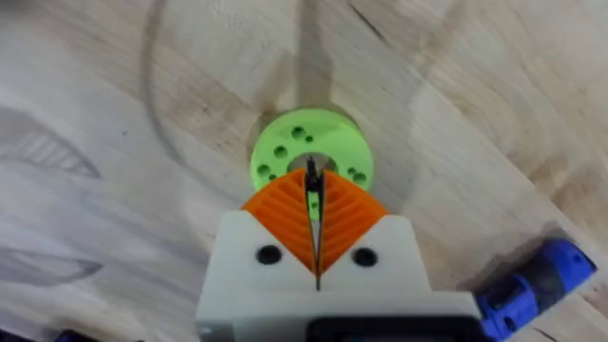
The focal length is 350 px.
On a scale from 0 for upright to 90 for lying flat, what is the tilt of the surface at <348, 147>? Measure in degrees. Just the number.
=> 89
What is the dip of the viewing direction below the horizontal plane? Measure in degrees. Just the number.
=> 58
